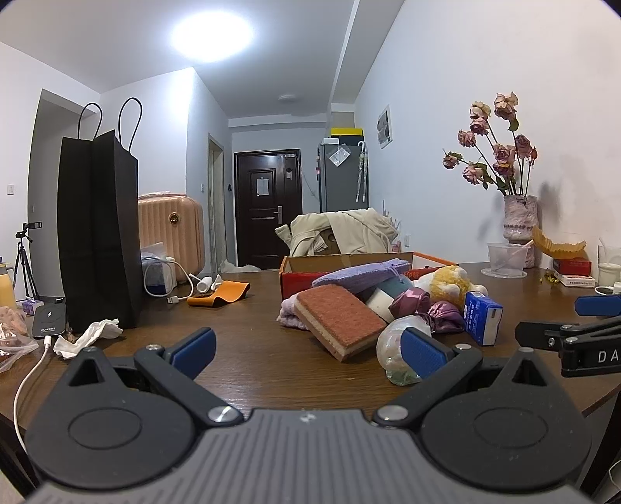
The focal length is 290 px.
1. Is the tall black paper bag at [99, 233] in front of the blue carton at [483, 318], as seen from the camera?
no
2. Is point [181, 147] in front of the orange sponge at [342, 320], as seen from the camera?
no
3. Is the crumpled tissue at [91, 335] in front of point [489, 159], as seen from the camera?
yes
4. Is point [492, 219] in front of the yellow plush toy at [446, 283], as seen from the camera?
no
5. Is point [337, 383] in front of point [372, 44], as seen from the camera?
yes
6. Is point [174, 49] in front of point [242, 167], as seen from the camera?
yes
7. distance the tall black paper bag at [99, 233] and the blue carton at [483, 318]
About 55.6 centimeters apart.
